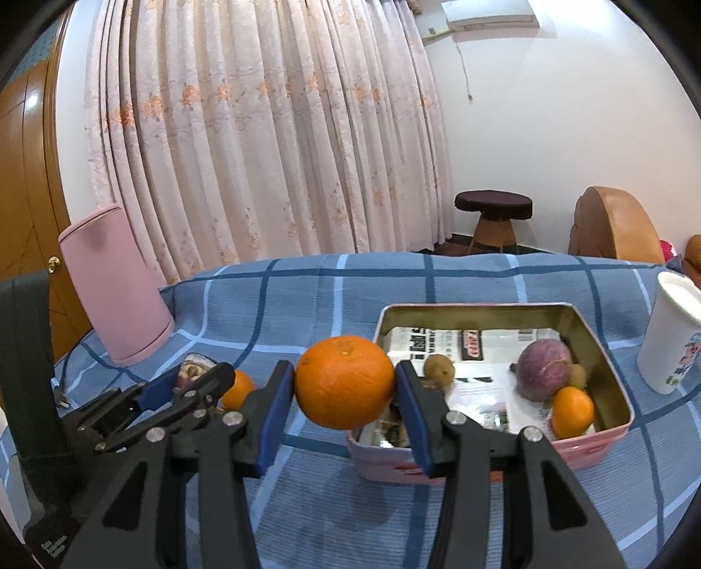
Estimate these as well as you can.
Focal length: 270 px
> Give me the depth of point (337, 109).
115.7 centimetres or so.
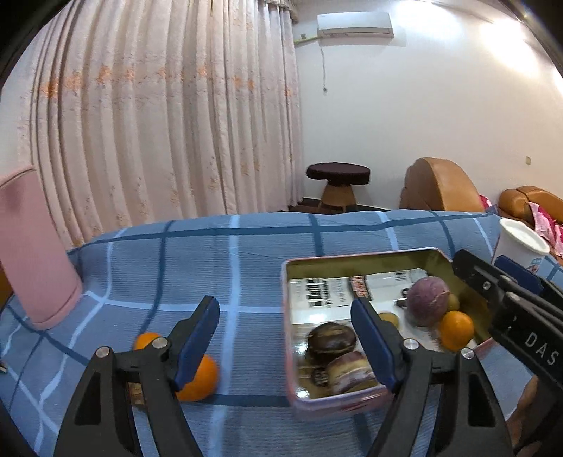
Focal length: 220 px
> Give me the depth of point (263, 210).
189.7 centimetres or so.
